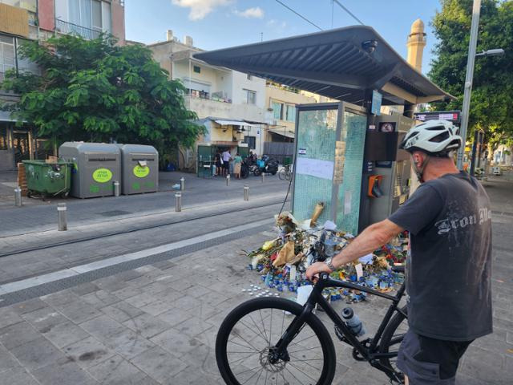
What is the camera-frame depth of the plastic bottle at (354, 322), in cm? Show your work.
Edges: (343, 308), (362, 335)
Physical span parallel to the image plane ≈ 23.4 cm
Apparent span = √((362 − 343)² + (335 − 308)²) = 33 px
Focal length ≈ 350 px
Distance = focal length × physical span / apparent span = 350 × 23.4 / 33 = 248.2 cm
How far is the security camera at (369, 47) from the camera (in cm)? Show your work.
Edges: (361, 45), (377, 45)
Physical span parallel to the image plane ≈ 18.4 cm
Apparent span = 377 − 361 = 16 px
Distance = focal length × physical span / apparent span = 350 × 18.4 / 16 = 402.5 cm
